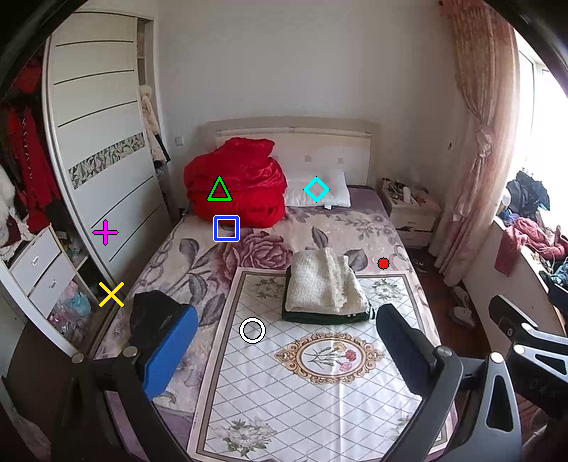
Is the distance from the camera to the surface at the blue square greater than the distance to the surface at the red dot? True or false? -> True.
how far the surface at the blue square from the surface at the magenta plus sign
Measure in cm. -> 81
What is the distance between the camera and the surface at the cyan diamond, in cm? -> 140
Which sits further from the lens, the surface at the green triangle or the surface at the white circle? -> surface at the green triangle
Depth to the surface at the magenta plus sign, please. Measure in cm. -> 102
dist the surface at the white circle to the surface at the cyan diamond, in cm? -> 101
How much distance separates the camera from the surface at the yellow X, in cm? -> 113
